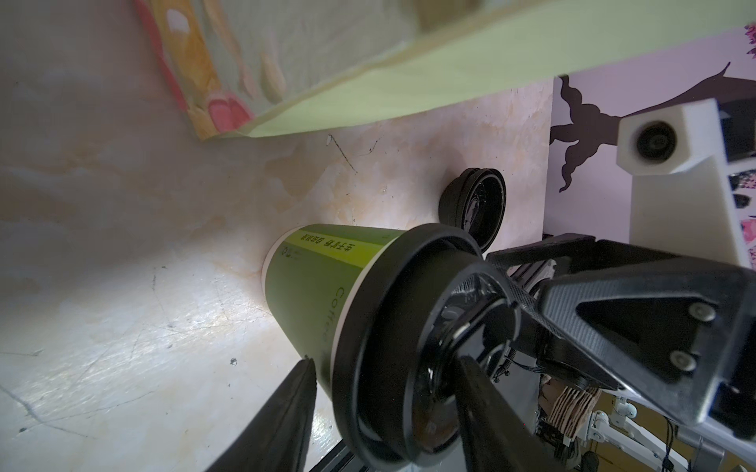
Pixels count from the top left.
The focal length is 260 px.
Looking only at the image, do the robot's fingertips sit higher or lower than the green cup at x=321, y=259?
lower

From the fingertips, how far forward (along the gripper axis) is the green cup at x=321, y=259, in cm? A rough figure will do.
4

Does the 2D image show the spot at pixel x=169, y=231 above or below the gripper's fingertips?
above

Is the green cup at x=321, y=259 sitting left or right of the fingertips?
left

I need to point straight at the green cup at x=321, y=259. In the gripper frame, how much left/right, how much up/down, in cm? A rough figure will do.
3 to the left, 2 up

